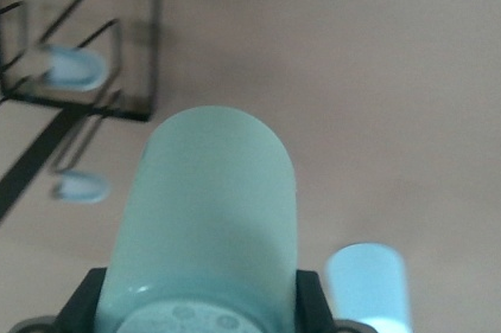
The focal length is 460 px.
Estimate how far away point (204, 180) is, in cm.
15.1
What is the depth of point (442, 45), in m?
0.34
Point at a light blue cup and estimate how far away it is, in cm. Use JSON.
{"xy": [195, 319], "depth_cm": 12.1}
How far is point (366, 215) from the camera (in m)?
0.43
